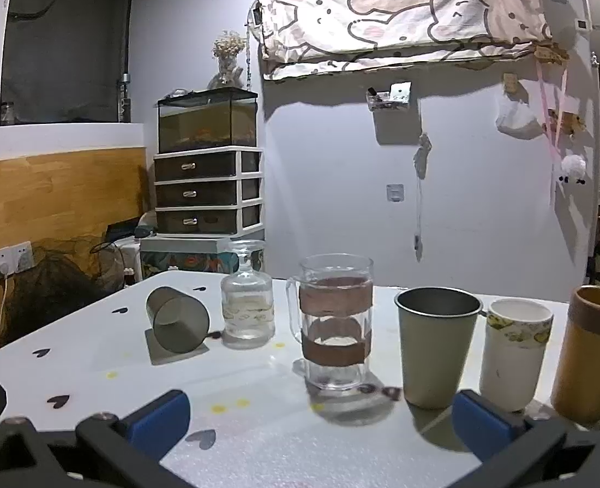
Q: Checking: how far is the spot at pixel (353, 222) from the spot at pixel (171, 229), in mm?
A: 618 mm
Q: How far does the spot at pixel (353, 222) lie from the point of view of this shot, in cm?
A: 134.9 cm
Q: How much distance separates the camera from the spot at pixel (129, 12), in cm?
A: 151.3 cm
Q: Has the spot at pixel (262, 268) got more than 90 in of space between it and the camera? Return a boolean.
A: false
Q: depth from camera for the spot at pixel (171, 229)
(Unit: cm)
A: 134.2 cm
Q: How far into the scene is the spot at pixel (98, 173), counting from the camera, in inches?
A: 53.8 in
